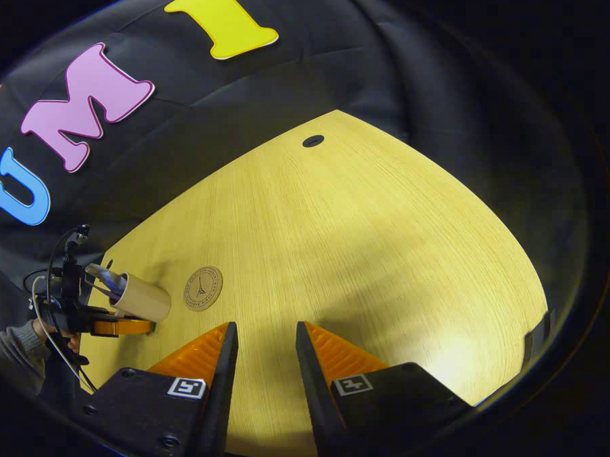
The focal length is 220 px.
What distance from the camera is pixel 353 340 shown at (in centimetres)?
20.5

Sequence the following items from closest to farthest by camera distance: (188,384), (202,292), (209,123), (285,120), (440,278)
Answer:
(188,384), (440,278), (202,292), (209,123), (285,120)

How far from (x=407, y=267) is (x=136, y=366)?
532mm

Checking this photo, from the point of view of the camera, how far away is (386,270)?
9.65 inches

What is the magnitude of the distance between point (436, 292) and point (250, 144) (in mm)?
639

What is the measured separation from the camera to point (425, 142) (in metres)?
0.543

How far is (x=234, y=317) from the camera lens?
0.279 metres

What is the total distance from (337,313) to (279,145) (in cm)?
52.2

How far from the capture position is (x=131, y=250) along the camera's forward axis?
1.861 feet

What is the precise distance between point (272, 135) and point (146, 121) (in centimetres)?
38.3

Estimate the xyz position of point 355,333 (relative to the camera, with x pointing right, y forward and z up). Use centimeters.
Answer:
(6.2, 20.9, -12.9)

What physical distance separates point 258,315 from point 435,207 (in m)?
0.298

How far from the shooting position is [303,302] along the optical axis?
0.260 m

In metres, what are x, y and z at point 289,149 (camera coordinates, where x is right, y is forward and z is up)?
(-0.035, 0.537, 0.235)

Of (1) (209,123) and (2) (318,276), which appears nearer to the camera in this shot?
(2) (318,276)

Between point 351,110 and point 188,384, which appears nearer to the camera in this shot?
point 188,384

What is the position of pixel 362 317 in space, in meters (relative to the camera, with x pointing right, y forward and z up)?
(0.069, 0.220, -0.111)

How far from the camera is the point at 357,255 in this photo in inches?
10.84

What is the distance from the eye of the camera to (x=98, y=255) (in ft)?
2.159

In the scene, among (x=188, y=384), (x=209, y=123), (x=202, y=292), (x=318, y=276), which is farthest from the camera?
(x=209, y=123)

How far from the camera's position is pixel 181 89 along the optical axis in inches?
14.57

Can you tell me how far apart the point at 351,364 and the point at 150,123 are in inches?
25.85
